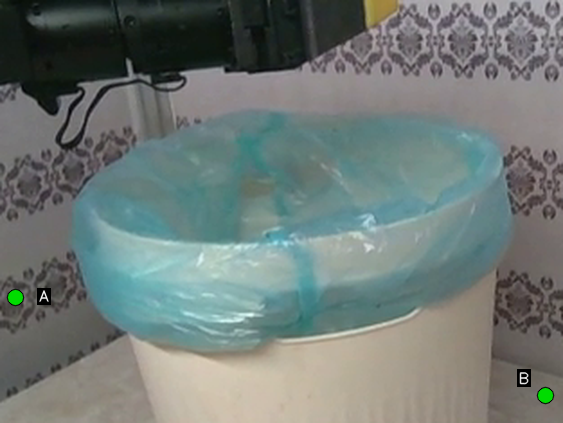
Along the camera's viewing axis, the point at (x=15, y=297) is 886mm out.
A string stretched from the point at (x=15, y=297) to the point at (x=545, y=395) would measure 621mm.
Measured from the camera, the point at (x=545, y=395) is 673mm away.
